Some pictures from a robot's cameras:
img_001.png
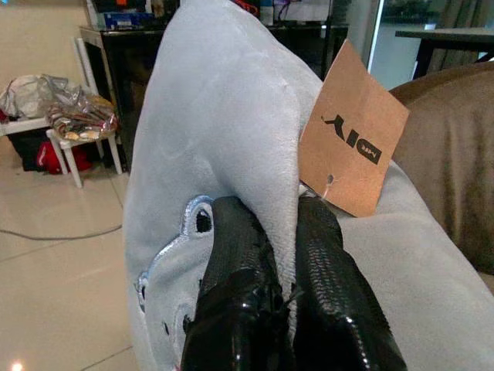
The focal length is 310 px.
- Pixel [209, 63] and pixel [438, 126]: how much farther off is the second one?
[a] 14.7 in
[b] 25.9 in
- a
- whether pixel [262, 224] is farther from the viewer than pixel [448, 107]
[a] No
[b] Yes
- a
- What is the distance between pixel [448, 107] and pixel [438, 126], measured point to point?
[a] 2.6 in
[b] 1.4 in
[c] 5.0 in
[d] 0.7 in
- b
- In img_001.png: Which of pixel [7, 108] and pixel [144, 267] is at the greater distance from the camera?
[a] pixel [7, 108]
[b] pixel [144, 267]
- a
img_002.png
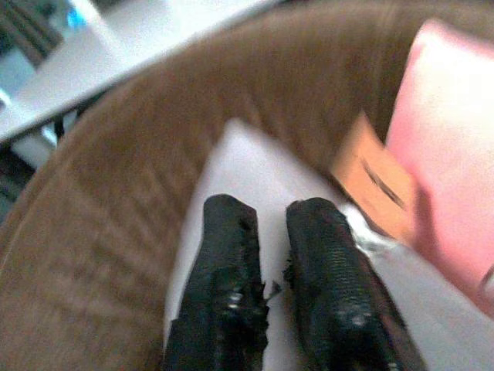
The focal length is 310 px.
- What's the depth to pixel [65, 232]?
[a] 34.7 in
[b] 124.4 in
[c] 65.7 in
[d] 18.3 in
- d
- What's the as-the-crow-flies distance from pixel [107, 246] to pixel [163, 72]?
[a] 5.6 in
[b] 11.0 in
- b
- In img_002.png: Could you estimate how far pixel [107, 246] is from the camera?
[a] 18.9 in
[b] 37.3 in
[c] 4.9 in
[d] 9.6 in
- a
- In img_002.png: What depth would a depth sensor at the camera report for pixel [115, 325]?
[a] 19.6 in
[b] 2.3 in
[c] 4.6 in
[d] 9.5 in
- a
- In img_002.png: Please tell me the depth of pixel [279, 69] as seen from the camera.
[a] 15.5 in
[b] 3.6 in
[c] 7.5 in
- a
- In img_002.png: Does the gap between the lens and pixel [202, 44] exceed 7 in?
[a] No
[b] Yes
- b
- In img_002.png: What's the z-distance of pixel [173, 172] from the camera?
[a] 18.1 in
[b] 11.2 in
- a
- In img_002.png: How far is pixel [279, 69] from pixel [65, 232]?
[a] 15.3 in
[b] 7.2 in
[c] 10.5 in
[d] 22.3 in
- a
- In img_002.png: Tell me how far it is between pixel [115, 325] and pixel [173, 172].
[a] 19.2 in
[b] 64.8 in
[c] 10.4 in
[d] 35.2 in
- c
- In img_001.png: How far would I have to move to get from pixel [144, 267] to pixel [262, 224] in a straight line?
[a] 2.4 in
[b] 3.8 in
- b
